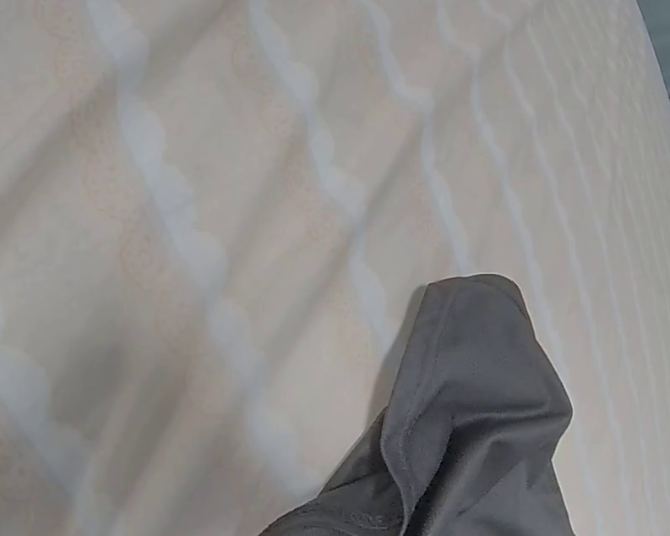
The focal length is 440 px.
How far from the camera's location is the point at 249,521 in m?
0.151

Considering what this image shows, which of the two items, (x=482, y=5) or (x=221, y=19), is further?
(x=482, y=5)

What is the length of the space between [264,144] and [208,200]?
3.6 centimetres

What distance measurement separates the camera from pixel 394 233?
0.224m

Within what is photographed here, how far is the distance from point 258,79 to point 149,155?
62 millimetres

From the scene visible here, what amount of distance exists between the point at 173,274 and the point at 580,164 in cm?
39.5

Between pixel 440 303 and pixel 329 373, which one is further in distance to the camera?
pixel 440 303

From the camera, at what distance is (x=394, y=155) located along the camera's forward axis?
234mm

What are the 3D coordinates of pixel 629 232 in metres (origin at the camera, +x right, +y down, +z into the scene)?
(0.348, -0.061, 0.466)

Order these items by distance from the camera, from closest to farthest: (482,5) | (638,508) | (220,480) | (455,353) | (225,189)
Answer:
(220,480) < (225,189) < (455,353) < (482,5) < (638,508)

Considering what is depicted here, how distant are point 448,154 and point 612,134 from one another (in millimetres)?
373

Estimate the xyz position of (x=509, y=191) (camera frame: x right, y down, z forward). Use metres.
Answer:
(0.119, -0.058, 0.300)

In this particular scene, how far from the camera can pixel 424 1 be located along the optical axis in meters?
0.284

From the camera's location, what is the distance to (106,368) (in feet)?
0.460

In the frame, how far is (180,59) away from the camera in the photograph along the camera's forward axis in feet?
0.579

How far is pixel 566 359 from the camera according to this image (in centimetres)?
31.4

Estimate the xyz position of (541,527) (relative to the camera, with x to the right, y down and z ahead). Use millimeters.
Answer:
(142, 176, 245)

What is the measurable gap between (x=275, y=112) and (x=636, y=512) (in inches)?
21.63

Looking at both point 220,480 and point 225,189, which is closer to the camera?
point 220,480

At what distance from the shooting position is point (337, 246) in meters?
0.201

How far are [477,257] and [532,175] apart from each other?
11.4 cm

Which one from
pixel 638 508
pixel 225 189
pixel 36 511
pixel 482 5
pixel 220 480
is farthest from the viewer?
pixel 638 508

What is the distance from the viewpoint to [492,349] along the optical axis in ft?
0.690
